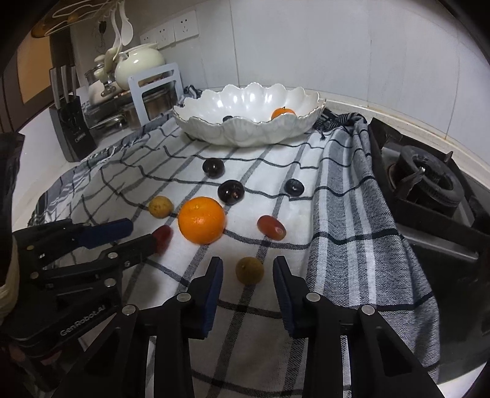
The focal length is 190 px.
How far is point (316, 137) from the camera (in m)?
0.301
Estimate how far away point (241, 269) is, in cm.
13.6
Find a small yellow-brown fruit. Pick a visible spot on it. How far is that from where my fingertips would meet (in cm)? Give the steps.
Where the fingertips would meet: at (249, 262), depth ≈ 12.9 cm
Small yellow-brown fruit: at (250, 270), depth ≈ 13.4 cm
Forward = object depth − fingertip depth = 13.4 − 12.9 = 0.5 cm
Right of the fingertips ≈ 0.0 cm
Down from the fingertips ≈ 0.8 cm
Straight-line distance = √(forward² + right² + down²) = √(0.5² + 0.0² + 0.8²) = 0.9 cm
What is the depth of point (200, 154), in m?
0.285
